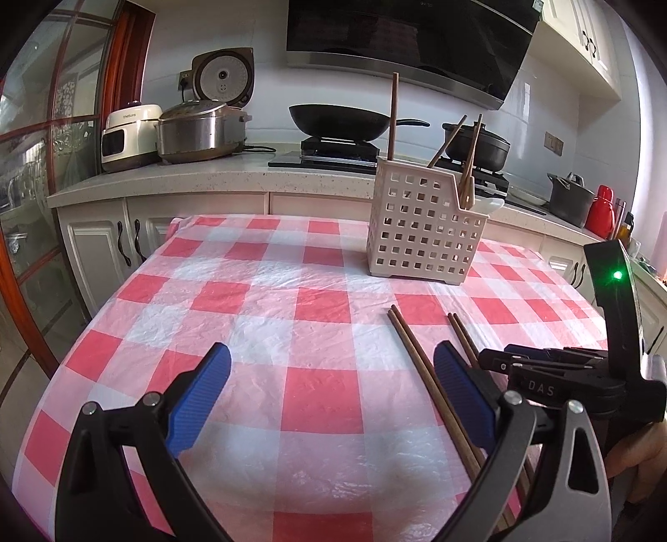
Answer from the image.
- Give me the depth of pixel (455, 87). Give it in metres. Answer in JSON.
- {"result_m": 0.736}
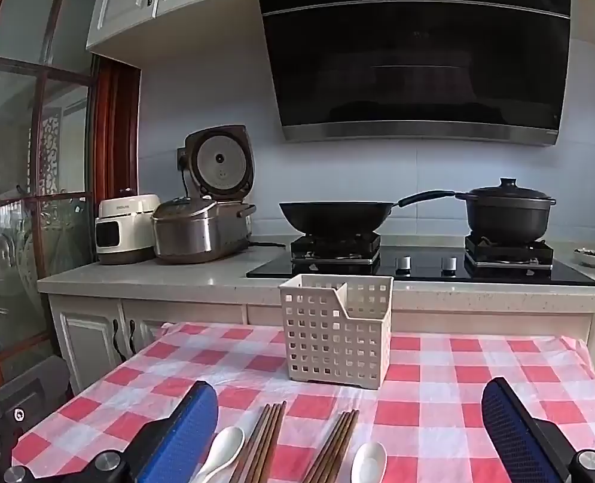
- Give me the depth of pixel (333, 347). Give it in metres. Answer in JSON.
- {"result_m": 0.490}
